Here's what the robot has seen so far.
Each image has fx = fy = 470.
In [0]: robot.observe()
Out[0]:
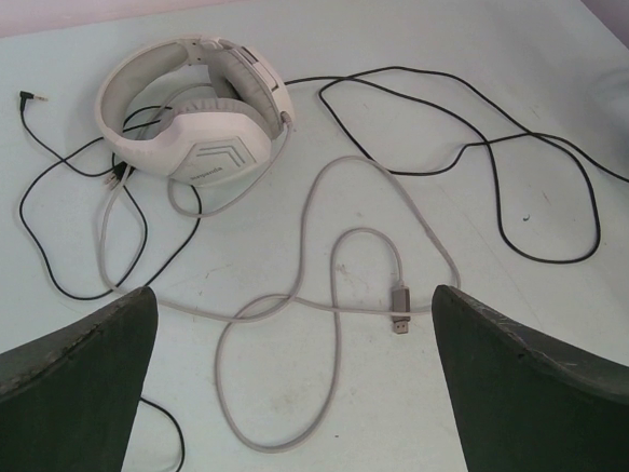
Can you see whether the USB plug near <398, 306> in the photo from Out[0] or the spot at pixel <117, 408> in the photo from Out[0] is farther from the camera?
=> The USB plug near <398, 306> in the photo from Out[0]
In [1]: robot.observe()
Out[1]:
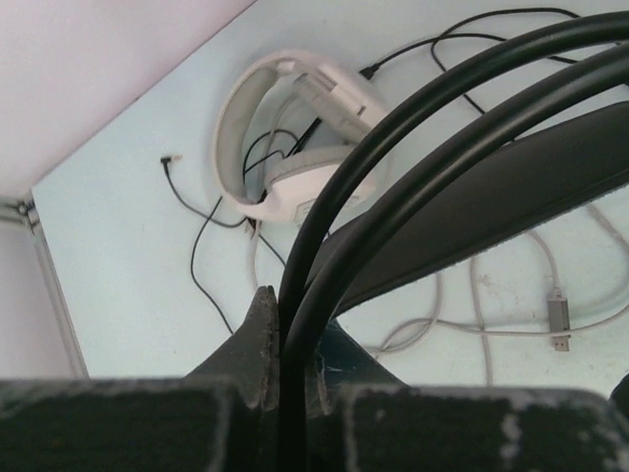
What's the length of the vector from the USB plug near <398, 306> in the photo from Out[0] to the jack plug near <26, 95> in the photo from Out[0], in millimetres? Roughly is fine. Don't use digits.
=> Four hundred eighty-two millimetres
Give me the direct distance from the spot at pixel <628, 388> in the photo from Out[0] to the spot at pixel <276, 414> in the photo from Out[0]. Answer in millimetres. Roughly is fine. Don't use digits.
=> Three hundred seventy millimetres
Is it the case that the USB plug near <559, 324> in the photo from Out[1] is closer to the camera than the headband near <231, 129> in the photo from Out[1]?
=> Yes
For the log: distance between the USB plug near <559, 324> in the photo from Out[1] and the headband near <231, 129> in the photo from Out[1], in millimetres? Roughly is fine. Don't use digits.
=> Three hundred ninety-two millimetres
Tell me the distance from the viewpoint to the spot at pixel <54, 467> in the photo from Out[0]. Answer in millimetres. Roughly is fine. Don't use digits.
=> Eighty-five millimetres
